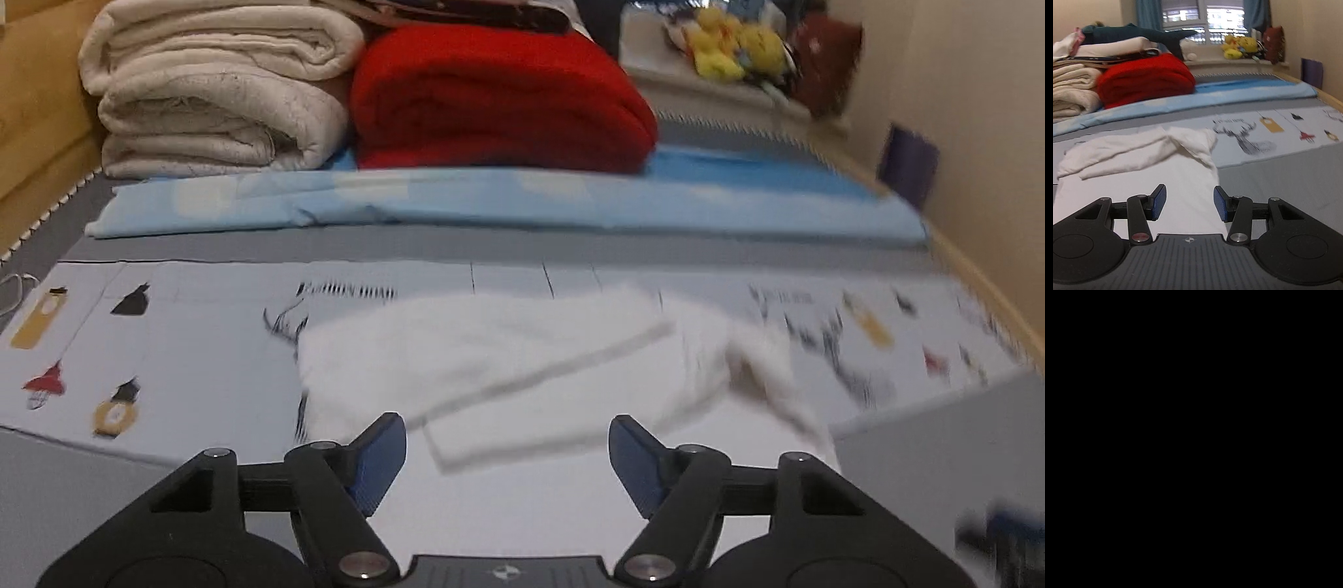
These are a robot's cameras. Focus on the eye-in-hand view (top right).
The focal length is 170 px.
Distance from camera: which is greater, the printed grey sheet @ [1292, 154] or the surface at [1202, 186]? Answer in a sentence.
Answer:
Depth comparison of the printed grey sheet @ [1292, 154] and the surface at [1202, 186]: the farther is the printed grey sheet @ [1292, 154].
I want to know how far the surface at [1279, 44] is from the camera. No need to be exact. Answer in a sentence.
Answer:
The camera sees the surface at [1279, 44] at a depth of 119 cm.
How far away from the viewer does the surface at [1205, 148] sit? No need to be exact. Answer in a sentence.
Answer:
Measured from the camera, the surface at [1205, 148] is 48 cm away.
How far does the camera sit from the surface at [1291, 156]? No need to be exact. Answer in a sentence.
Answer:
Measured from the camera, the surface at [1291, 156] is 43 cm away.
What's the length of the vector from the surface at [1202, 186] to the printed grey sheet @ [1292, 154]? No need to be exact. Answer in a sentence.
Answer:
The straight-line distance between the surface at [1202, 186] and the printed grey sheet @ [1292, 154] is 29 cm.
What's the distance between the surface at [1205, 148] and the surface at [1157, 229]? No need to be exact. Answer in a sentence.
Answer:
The surface at [1205, 148] and the surface at [1157, 229] are 27 cm apart.
